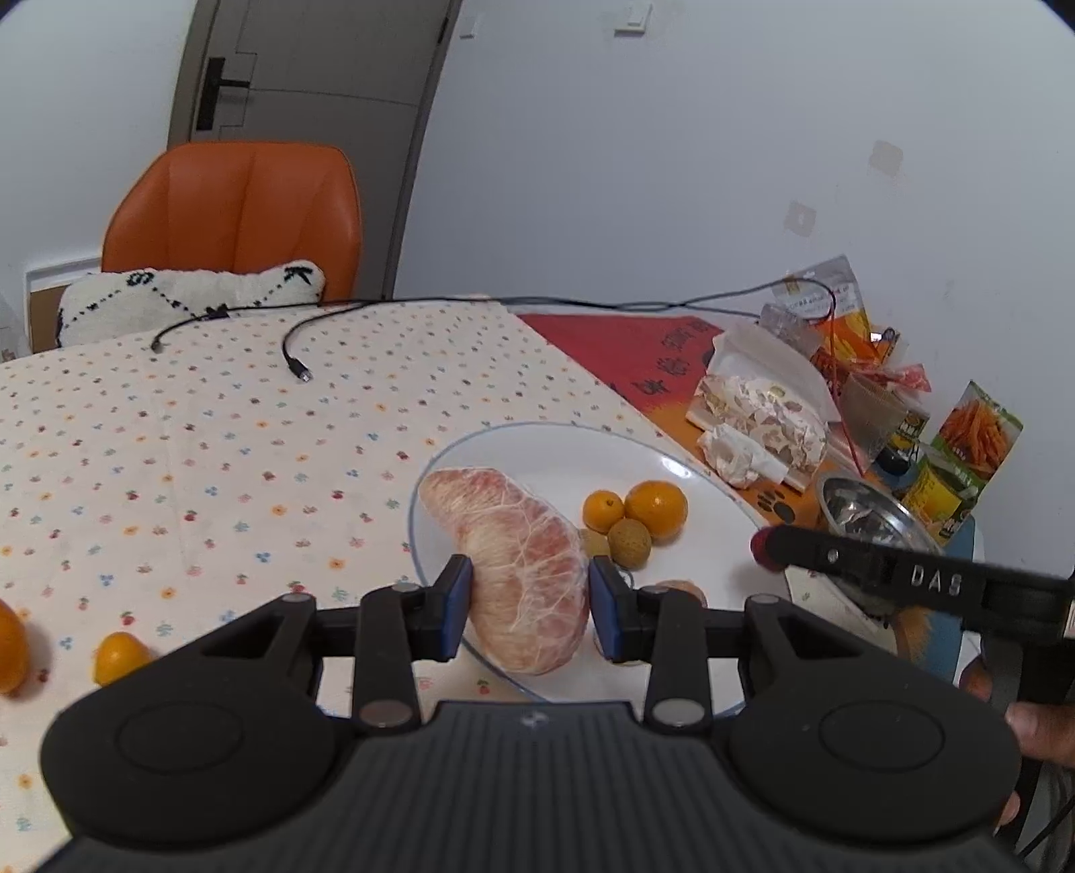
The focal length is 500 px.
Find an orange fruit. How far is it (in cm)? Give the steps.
Pixel: (658, 504)
Edges: (633, 487), (682, 526)
Span in the image = sqrt((682 - 633)^2 + (526 - 487)^2) = 63 px
Actual span ≈ 3.7 cm
Depth = focal length * actual span / span in the image = 500 * 3.7 / 63 = 29.4 cm
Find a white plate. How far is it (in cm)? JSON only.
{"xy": [562, 462], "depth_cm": 31.3}
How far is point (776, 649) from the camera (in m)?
0.074
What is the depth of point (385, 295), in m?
1.792
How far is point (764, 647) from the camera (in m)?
0.076
